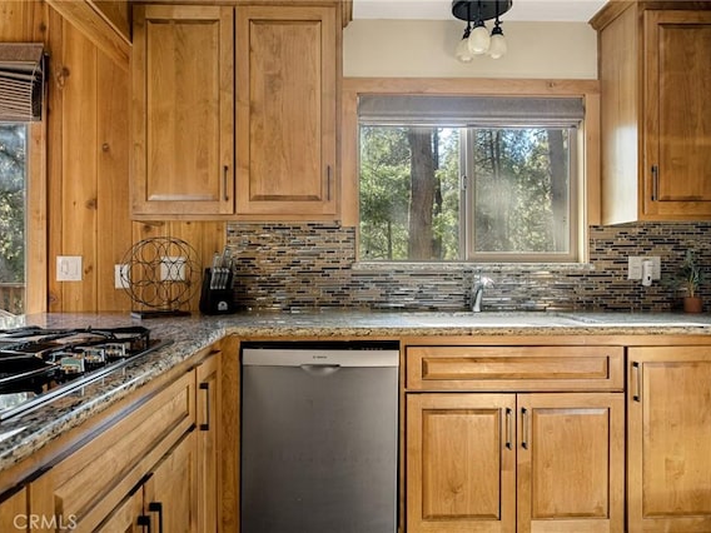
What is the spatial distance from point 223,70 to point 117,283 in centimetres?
111

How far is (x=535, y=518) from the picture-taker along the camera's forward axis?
181 cm

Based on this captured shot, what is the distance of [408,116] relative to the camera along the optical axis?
2398 mm

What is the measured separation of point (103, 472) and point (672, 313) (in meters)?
2.42

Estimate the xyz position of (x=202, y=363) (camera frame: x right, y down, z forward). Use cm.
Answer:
(-49, 31, 159)

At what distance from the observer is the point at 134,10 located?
6.75ft

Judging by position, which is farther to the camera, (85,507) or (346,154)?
(346,154)

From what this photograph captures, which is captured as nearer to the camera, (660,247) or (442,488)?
(442,488)

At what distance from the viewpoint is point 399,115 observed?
2.39m

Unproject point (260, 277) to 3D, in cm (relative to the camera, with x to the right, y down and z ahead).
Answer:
(-45, 5, 240)

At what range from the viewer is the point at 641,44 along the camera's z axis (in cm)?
207

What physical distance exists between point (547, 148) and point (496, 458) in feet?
5.09

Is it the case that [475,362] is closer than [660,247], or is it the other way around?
[475,362]

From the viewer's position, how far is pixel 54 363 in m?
1.02

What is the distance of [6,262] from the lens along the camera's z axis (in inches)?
93.8

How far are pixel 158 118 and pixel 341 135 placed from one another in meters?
0.75

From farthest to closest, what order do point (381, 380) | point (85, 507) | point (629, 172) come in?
1. point (629, 172)
2. point (381, 380)
3. point (85, 507)

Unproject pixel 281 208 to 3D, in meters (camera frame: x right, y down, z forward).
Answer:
(-0.31, -0.24, 2.06)

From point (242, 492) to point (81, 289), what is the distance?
1252 millimetres

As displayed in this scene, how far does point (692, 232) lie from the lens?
7.83 ft

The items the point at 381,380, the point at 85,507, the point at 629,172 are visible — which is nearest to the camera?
the point at 85,507

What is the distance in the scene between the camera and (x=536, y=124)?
2422mm

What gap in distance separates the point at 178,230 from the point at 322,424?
3.90 ft
